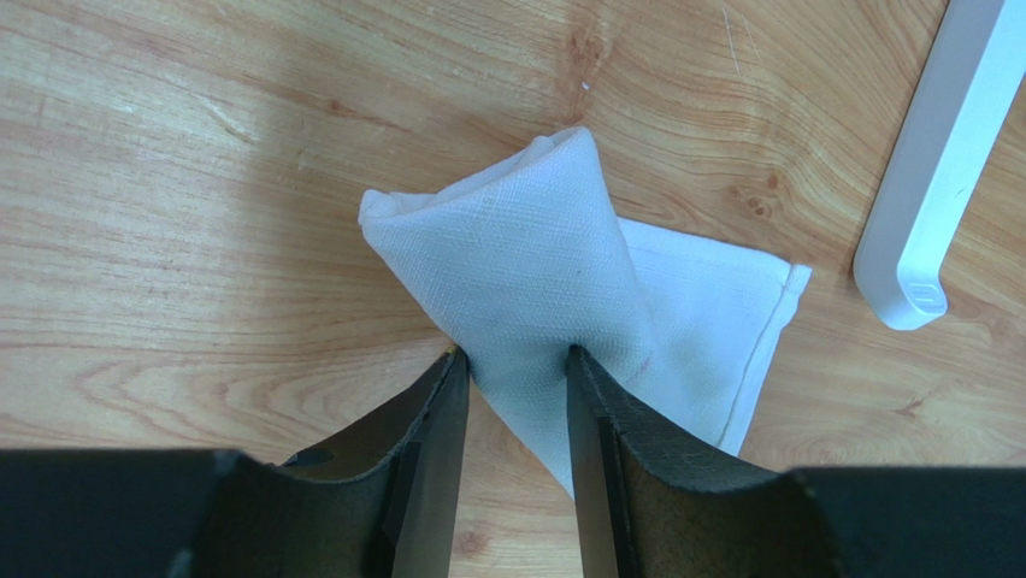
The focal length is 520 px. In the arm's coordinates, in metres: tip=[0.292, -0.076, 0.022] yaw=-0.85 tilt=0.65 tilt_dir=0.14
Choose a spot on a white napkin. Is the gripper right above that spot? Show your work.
White napkin: at (540, 276)
Going straight down, the gripper lands at: (517, 357)
Error right in the picture ≈ 0.003 m
Error up in the picture ≈ 0.026 m
Picture right, in the arm's axes = (cos(yaw), sin(yaw)) = (cos(-0.85), sin(-0.85)) = (0.660, -0.751)
Picture up, in the arm's axes = (-sin(yaw), cos(yaw)) = (0.751, 0.660)
Move = error right × picture right + error up × picture up = 0.003 × (0.660, -0.751) + 0.026 × (0.751, 0.660) = (0.022, 0.015) m
New position = tip + move = (0.292, -0.076) + (0.022, 0.015) = (0.314, -0.061) m
Distance to move = √(0.022² + 0.015²) = 0.027 m
Lined up (within 0.02 m)? 0.027 ≥ 0.02, so no
